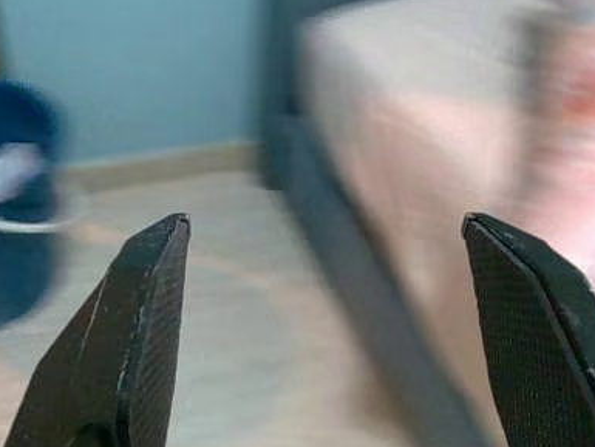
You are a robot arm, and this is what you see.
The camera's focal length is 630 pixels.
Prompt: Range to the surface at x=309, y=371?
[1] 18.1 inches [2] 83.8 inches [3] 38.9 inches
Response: [3]

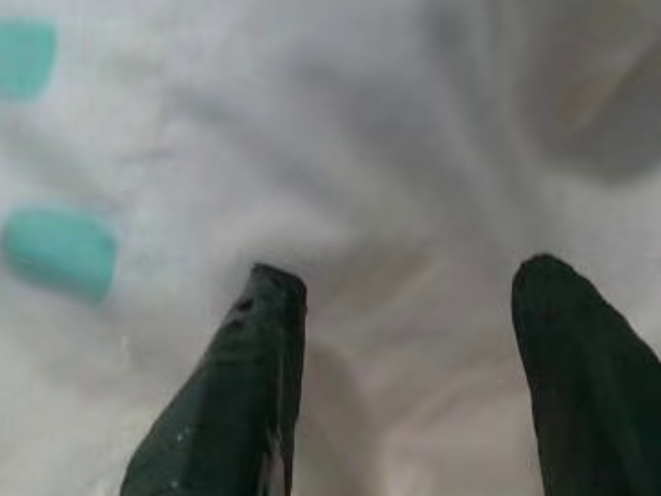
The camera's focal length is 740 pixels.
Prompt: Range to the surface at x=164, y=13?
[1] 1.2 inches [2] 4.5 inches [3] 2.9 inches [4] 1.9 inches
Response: [2]

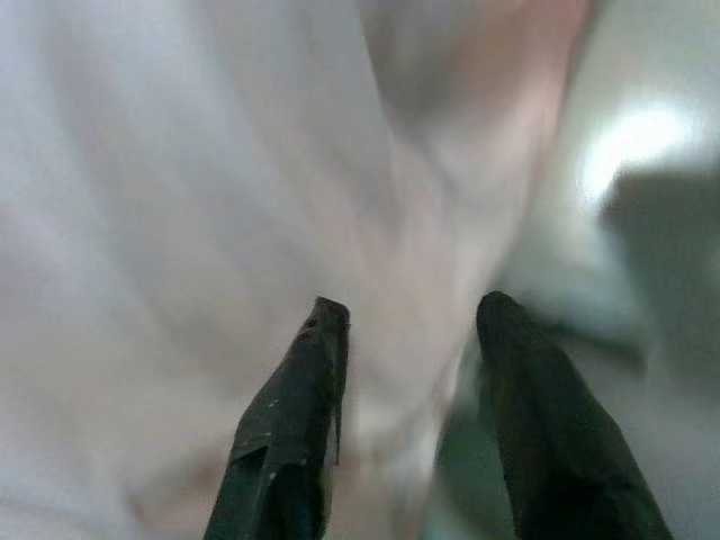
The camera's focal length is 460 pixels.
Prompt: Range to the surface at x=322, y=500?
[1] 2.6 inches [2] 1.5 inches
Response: [1]

